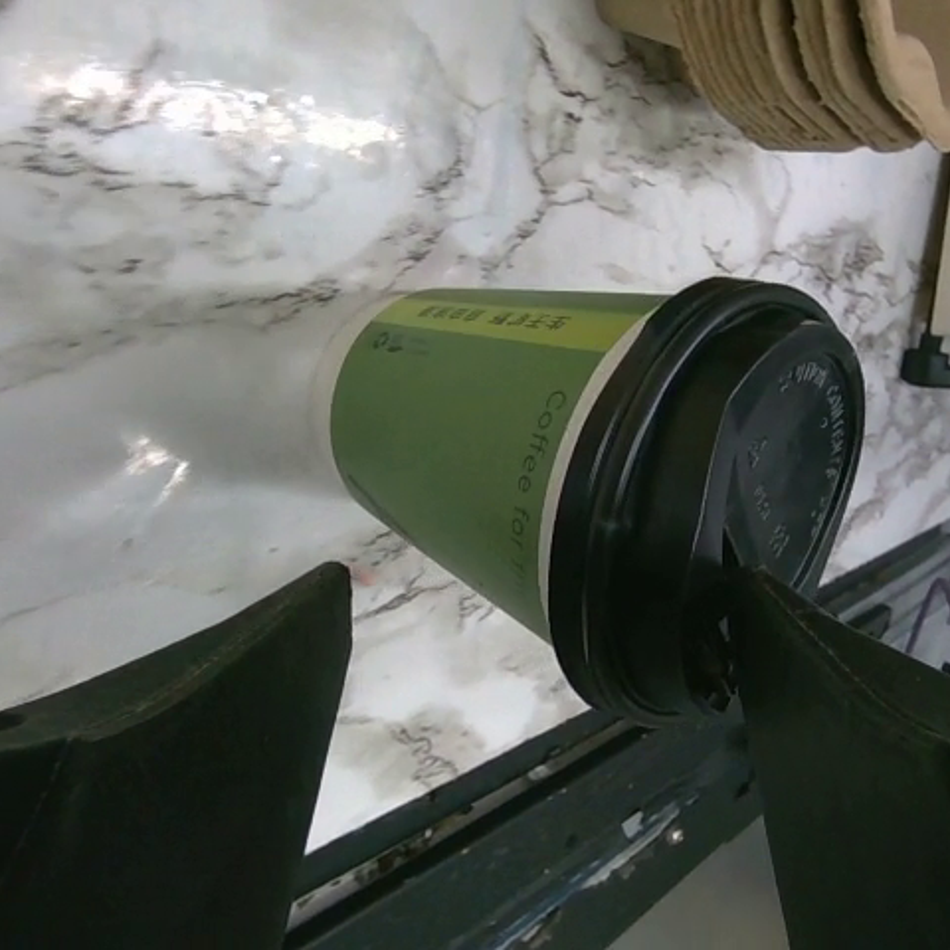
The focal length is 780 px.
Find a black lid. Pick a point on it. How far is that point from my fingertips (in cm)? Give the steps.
Where the fingertips would meet: at (538, 582), depth ≈ 14.9 cm
Black lid: at (717, 454), depth ≈ 11.9 cm
Ahead = object depth - fingertip depth = 11.9 - 14.9 = -3.0 cm
Right of the fingertips ≈ 2.9 cm
Down from the fingertips ≈ -2.3 cm
Total distance = √(ahead² + right² + down²) = √((-3.0)² + 2.9² + (-2.3)²) = 4.8 cm
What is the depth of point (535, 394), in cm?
13.4
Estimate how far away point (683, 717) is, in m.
0.138
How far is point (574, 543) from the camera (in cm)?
12.1
